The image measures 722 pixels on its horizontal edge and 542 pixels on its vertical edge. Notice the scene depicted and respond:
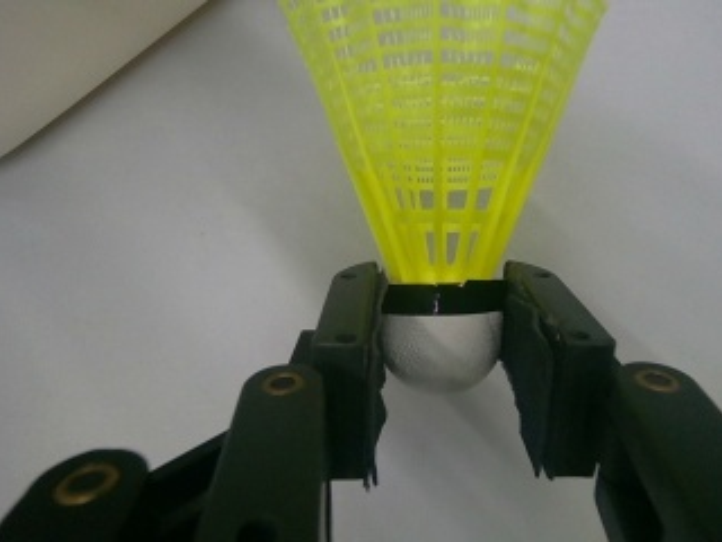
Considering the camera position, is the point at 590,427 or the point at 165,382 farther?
the point at 165,382

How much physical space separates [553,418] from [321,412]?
35 mm

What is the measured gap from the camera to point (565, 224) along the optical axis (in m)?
0.140

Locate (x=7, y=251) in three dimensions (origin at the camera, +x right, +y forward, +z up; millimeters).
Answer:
(-117, 172, 6)

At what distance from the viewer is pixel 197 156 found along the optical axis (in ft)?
0.556

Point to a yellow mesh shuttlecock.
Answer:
[443, 136]

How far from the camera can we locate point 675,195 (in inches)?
5.37

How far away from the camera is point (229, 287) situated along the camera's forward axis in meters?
0.153

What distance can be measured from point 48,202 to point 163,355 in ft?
0.236

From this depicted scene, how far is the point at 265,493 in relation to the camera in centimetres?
4.9

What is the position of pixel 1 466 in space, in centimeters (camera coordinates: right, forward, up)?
(-10.4, 15.0, -5.6)

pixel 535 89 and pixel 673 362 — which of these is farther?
pixel 673 362

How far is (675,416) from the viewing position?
0.057 metres

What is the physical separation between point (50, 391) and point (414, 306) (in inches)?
5.05

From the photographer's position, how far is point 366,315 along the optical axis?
77 mm

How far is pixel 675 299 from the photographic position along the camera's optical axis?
128mm

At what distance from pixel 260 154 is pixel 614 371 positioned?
0.431 ft

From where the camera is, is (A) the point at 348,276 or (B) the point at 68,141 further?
(B) the point at 68,141
